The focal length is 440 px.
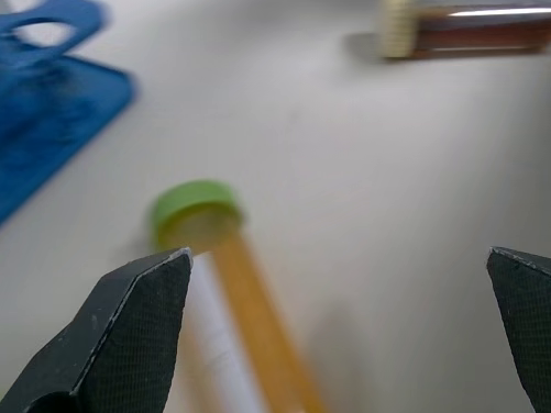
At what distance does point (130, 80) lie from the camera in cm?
23.1

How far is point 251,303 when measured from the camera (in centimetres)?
13.1

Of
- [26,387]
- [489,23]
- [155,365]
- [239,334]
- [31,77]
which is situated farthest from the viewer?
[489,23]

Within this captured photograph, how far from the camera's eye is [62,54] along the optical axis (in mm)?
187

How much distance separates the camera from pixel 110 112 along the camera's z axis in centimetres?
21.7

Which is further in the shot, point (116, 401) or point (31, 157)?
point (31, 157)

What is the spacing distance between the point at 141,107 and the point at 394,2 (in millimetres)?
140

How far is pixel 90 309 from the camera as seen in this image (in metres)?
0.069

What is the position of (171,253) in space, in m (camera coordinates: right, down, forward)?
(-0.022, 0.010, 0.093)

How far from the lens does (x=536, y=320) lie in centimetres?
7.8

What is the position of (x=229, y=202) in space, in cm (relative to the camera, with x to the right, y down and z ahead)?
(-1.5, -0.1, 15.0)

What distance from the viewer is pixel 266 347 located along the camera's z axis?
0.123 metres

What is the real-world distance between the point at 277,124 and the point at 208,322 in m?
0.109

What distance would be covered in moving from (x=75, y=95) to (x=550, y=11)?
0.814ft

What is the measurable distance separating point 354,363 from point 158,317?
7.6 cm

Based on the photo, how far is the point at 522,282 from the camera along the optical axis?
83 millimetres

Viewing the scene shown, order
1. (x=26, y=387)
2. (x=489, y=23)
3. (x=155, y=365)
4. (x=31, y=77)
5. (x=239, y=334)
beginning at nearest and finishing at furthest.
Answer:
(x=26, y=387)
(x=155, y=365)
(x=239, y=334)
(x=31, y=77)
(x=489, y=23)

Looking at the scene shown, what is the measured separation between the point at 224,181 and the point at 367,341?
8.8cm

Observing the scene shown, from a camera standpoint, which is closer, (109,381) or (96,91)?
(109,381)

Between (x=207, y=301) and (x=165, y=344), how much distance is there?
0.048 m

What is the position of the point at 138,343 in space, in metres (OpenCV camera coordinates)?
(-0.023, 0.023, 0.072)

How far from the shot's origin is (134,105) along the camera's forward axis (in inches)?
8.82

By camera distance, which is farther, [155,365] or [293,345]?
[293,345]
